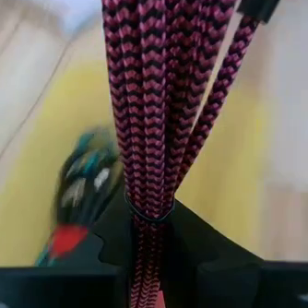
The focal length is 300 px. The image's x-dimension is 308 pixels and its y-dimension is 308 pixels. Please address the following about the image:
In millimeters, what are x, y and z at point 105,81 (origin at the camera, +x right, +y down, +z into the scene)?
(-44, -65, 264)

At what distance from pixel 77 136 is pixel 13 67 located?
0.104 metres

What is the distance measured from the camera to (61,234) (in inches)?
6.82

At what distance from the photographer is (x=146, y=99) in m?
0.065

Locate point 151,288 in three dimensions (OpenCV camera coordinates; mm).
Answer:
(-1, 39, 88)

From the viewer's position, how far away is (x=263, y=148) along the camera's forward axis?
24.0 cm

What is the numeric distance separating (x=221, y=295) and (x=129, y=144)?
0.039 meters

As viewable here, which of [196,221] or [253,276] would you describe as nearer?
[253,276]

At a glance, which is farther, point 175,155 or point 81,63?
point 81,63

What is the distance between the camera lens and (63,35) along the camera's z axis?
28.8 cm

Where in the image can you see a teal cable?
[89, 174]

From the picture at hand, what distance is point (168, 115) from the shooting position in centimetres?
7.3

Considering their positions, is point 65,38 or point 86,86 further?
point 65,38

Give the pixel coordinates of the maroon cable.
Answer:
(159, 96)

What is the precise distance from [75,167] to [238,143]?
4.97 inches

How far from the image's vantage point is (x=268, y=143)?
0.242 meters

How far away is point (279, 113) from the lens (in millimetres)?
254

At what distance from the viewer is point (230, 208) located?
0.219 m

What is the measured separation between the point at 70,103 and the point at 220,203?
14.7 centimetres
